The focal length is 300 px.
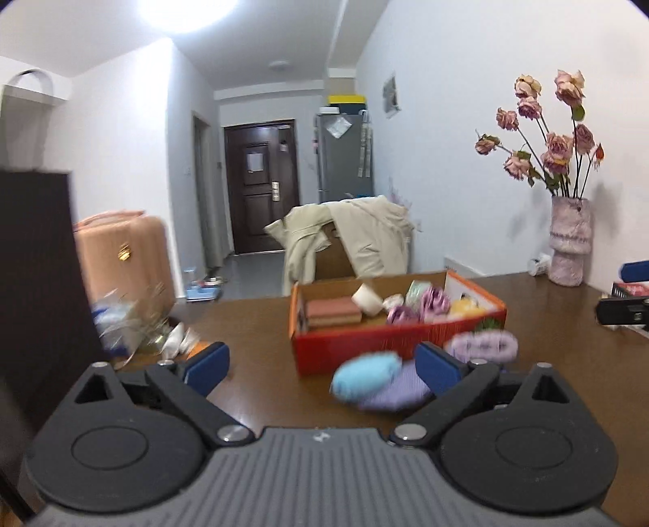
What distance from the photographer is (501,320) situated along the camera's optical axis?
1.295ft

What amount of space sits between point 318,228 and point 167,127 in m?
2.129

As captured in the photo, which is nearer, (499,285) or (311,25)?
(499,285)

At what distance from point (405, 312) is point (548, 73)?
882 mm

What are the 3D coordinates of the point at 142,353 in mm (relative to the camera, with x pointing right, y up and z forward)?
(-326, -150, 463)

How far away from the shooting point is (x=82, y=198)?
2.283 meters

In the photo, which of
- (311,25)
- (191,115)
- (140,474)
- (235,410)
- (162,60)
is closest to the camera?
(140,474)

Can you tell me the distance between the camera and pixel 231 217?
4.606 m

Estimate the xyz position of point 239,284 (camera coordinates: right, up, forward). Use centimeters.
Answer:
(-92.0, -15.2, 323.2)

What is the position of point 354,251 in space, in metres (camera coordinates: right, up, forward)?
(0.123, 0.074, 1.198)

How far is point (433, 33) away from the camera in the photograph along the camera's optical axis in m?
1.193

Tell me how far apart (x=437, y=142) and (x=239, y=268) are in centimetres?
306.0

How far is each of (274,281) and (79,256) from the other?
2971 millimetres

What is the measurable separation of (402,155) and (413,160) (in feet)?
0.693

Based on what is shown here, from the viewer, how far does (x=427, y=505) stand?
37 millimetres

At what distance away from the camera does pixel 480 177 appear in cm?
114.8

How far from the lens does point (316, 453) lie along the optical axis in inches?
2.09

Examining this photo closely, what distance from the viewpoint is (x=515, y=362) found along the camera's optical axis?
36.7 centimetres

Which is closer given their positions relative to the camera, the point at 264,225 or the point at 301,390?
the point at 301,390

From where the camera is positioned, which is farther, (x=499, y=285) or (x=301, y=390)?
(x=499, y=285)

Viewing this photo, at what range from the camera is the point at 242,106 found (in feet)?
13.539

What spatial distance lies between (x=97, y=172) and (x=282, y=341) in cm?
297.6

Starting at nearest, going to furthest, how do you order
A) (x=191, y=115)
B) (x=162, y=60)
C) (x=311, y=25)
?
1. (x=162, y=60)
2. (x=311, y=25)
3. (x=191, y=115)
